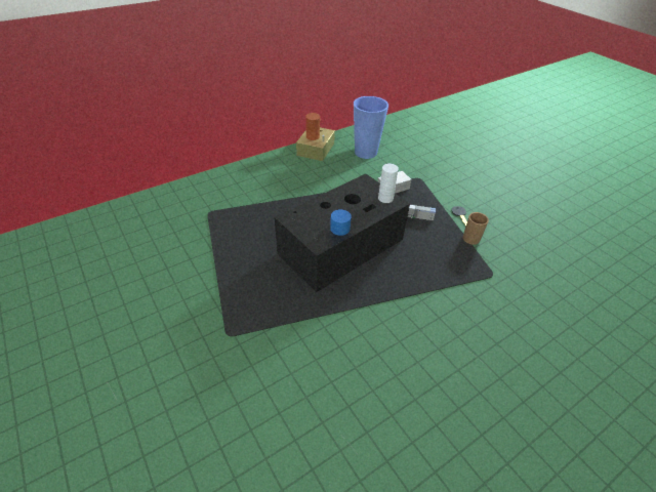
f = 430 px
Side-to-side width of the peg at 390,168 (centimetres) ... 2.4
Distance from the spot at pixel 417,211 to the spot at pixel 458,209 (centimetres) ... 8.9
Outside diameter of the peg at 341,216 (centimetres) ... 2.9
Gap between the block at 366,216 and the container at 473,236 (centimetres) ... 10.4
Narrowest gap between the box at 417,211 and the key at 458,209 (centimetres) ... 4.2
